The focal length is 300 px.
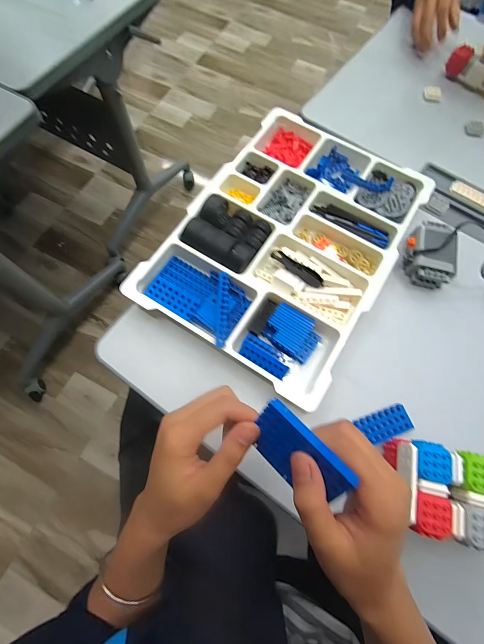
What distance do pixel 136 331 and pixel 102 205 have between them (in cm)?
101.2

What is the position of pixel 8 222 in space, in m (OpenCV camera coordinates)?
(-0.840, -0.358, 1.084)

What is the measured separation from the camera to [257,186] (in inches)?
16.61

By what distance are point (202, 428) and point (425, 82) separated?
0.69 m

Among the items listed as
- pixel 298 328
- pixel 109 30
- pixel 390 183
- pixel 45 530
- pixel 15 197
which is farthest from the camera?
pixel 15 197

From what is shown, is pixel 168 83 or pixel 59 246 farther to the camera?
pixel 168 83

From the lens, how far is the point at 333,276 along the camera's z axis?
0.39 metres

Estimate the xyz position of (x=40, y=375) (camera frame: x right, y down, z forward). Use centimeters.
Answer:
(-62.2, 16.5, 93.3)

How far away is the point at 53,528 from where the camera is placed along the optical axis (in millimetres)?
884

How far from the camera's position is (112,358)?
14.53 inches

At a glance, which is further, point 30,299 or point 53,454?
point 53,454

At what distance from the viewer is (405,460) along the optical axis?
0.28 metres

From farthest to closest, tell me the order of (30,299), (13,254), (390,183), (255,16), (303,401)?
(255,16), (13,254), (30,299), (390,183), (303,401)

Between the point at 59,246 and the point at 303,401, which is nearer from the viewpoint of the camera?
the point at 303,401

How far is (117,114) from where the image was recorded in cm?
75.9

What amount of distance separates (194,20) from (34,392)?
192.4 centimetres

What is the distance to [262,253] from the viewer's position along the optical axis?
388mm

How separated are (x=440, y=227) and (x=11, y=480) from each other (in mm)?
1263

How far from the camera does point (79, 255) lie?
114.4 centimetres

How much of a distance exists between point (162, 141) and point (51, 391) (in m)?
1.09

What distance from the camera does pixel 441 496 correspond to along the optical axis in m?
0.26

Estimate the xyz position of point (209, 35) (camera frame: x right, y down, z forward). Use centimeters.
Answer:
(-16.1, -143.0, 150.3)

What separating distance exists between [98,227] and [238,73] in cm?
104.4
